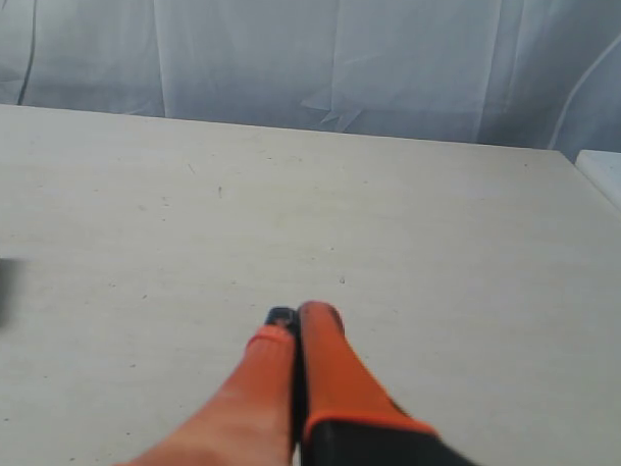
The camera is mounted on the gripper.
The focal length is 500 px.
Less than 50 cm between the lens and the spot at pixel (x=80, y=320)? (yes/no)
yes
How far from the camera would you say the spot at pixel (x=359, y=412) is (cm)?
7.5 cm
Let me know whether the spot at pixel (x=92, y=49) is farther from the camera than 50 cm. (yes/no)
yes
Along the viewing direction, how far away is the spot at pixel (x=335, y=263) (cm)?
44.0 cm
